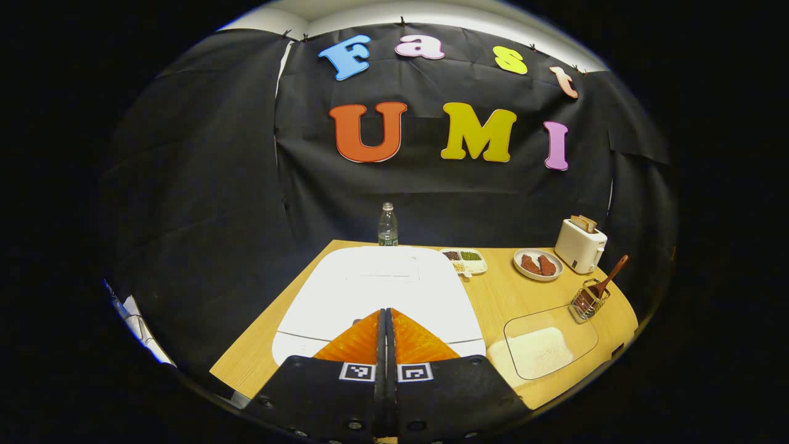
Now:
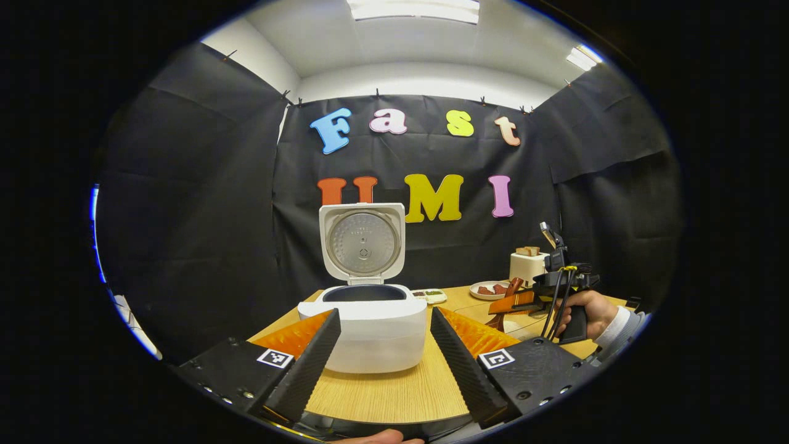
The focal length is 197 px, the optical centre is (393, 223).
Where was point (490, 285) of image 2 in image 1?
[536, 254]
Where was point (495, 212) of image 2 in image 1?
[549, 162]
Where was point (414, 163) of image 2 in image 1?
[455, 91]
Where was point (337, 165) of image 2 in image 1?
[354, 91]
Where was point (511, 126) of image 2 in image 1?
[568, 78]
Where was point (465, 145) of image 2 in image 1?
[517, 82]
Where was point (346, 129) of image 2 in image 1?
[365, 54]
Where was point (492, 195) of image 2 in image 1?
[547, 143]
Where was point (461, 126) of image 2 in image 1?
[513, 62]
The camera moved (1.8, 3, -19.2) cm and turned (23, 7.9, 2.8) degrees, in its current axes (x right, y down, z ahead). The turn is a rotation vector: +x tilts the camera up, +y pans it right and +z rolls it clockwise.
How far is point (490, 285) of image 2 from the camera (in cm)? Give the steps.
In image 1: (536, 254)
Lens distortion: too large to triangulate
Depth by eye ≈ 75.3 cm
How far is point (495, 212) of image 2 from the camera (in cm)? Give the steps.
In image 1: (549, 162)
Lens distortion: too large to triangulate
Depth by eye ≈ 99.8 cm
